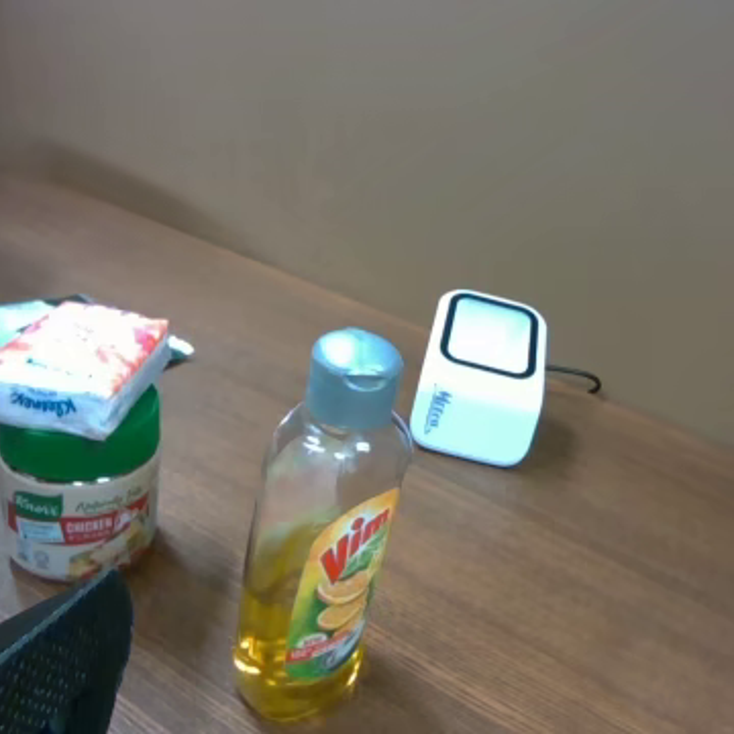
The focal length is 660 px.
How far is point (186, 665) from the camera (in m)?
0.284
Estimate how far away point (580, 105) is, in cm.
56.3
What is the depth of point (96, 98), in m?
0.778
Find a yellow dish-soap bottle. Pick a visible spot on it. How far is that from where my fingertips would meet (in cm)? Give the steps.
Where the fingertips would meet: at (448, 608), depth ≈ 9.5 cm
Yellow dish-soap bottle: at (341, 447), depth ≈ 22.6 cm
Forward = object depth − fingertip depth = 22.6 − 9.5 = 13.1 cm
Right of the fingertips ≈ -3.7 cm
Down from the fingertips ≈ -0.7 cm
Straight-line distance = √(forward² + right² + down²) = √(13.1² + (-3.7)² + (-0.7)²) = 13.6 cm
